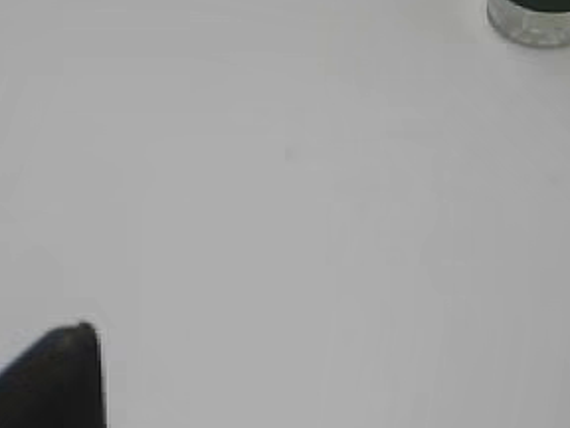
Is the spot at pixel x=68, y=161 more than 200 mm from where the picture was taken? yes
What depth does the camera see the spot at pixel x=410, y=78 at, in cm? 48.5 cm
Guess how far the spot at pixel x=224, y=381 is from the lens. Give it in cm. 38.7 cm
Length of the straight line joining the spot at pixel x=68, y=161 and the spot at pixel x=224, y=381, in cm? 13.9 cm
